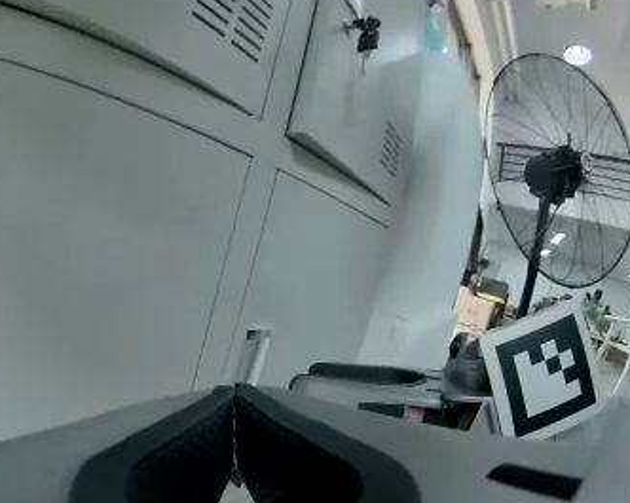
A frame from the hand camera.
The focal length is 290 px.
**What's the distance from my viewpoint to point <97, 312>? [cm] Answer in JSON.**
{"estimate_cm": 14.0}

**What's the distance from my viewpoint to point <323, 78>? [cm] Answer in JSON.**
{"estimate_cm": 24.7}

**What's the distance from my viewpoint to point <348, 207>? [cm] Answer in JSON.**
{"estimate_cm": 34.5}

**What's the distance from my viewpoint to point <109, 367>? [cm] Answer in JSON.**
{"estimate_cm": 15.3}

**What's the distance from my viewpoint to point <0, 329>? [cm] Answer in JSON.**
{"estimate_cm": 9.3}

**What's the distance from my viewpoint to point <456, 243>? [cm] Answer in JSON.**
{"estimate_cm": 66.0}

